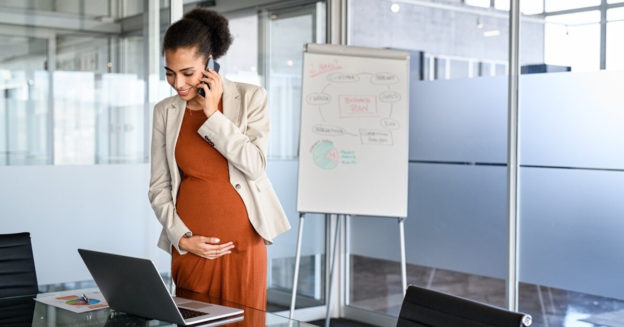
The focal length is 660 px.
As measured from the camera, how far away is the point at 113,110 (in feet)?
12.9

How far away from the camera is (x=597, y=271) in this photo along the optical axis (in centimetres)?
339

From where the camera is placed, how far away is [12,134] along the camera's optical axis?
3611 millimetres

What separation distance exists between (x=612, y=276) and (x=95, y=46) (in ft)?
10.1

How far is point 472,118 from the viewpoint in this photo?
4027 mm

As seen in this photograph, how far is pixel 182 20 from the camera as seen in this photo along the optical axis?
7.54 ft

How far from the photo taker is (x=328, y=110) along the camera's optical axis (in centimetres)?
415

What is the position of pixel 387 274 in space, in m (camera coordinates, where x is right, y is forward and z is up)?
(0.53, 4.68, -0.79)

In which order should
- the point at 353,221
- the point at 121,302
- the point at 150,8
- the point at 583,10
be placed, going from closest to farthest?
the point at 121,302 → the point at 583,10 → the point at 150,8 → the point at 353,221

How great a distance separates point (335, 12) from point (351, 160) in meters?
1.35

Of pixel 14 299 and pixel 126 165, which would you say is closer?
pixel 14 299

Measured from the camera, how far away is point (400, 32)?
175 inches

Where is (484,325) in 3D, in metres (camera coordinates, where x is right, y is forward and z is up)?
(0.41, 1.56, -0.38)

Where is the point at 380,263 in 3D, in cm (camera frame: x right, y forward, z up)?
(49, 472, -71)

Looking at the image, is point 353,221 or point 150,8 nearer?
point 150,8

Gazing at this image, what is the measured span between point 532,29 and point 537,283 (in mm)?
1417

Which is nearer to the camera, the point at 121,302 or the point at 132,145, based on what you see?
the point at 121,302

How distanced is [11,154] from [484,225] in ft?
8.98

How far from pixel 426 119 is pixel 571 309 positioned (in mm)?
1482

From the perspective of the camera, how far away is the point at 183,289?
2.23 m

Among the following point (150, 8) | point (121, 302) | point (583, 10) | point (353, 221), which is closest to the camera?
point (121, 302)

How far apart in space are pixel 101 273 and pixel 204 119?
2.32 ft

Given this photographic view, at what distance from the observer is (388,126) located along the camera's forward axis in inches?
159
